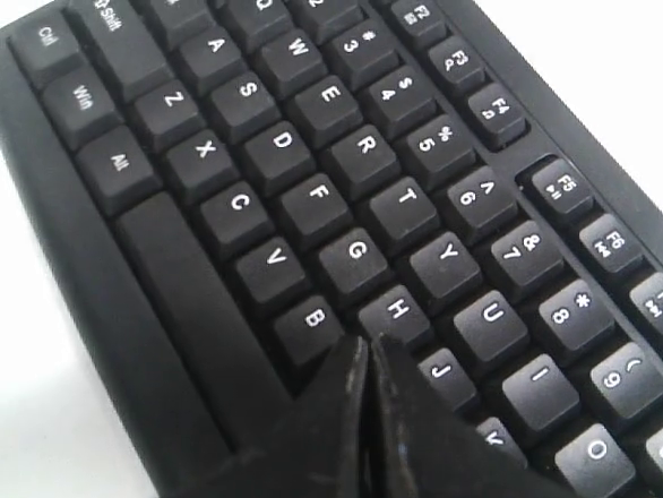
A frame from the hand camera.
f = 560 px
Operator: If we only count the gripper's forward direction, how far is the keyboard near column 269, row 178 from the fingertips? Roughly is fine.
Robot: 2 inches
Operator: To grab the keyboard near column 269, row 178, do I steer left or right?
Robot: Left
